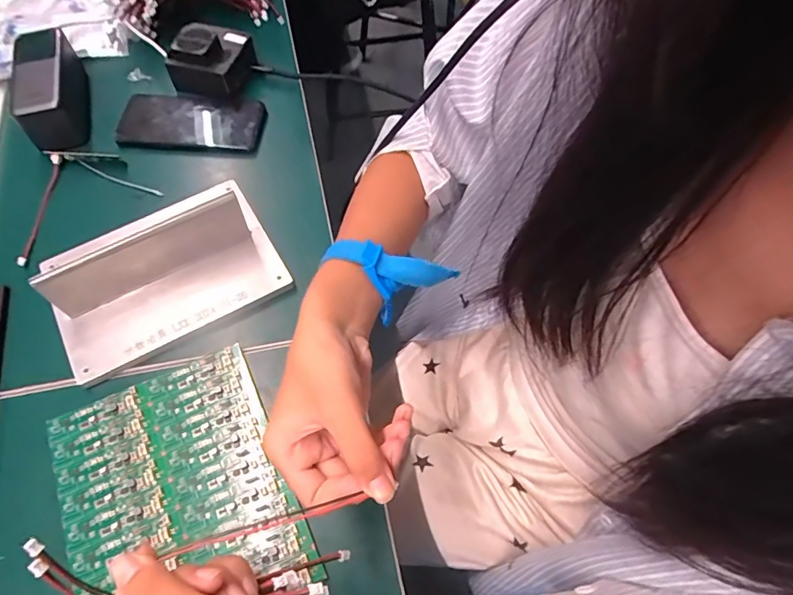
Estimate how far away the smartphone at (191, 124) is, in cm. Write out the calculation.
Edge pixels: (120, 119), (264, 128)
Actual size across the line of sight ≈ 15.8 cm
Apparent size = sqrt((264 - 120)^2 + (128 - 119)^2) = 144 px
Focal length ≈ 460 px
Distance = focal length * actual size / apparent size = 460 * 15.8 / 144 = 50.5 cm
